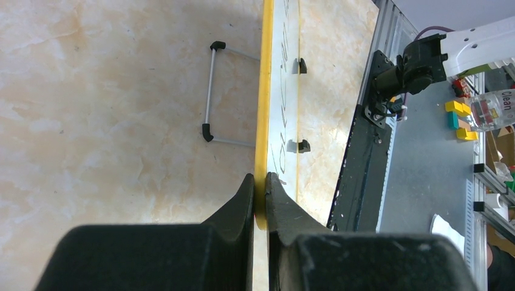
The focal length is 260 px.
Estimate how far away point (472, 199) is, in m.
0.753
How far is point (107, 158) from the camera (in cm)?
29.9
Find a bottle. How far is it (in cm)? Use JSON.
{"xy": [492, 105], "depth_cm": 78.5}
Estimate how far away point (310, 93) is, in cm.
49.4
